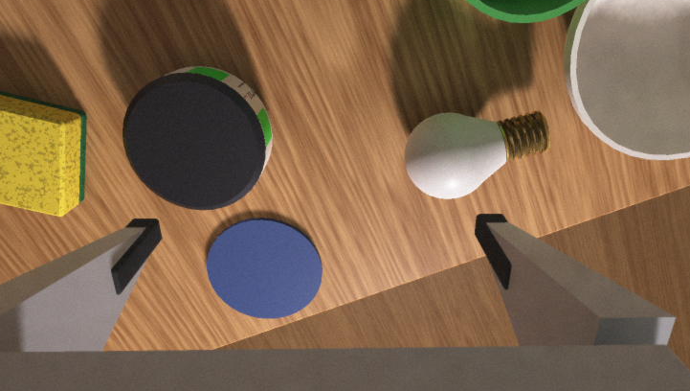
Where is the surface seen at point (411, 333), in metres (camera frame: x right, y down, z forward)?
(0.199, 0.412, 1.376)

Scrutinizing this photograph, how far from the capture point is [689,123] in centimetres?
27.2

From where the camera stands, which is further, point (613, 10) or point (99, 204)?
point (99, 204)

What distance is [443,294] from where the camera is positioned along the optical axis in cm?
131.9

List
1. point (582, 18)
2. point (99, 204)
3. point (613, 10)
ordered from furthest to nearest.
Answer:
1. point (99, 204)
2. point (613, 10)
3. point (582, 18)

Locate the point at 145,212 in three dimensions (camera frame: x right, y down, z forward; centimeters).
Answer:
(-14.1, 1.2, 32.7)

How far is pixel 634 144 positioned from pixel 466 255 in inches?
5.08

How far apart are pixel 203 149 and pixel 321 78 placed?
0.084 meters

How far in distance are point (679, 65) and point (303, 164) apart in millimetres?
239

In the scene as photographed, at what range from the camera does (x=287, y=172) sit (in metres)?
0.314

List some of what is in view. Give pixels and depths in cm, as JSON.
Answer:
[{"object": "bowl", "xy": [663, 57], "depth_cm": 27.7}, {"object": "sponge", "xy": [11, 149], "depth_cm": 28.1}, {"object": "bulb", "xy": [469, 149], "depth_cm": 25.6}, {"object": "coaster", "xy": [264, 267], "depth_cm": 34.0}, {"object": "can", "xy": [197, 137], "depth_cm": 26.9}]

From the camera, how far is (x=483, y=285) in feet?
4.281

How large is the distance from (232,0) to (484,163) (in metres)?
0.175

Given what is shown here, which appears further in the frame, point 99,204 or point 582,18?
point 99,204

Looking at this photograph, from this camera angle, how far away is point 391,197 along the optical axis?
0.321 metres

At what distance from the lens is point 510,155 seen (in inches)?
10.68

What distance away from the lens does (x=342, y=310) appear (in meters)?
1.347

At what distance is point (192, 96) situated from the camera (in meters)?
0.259
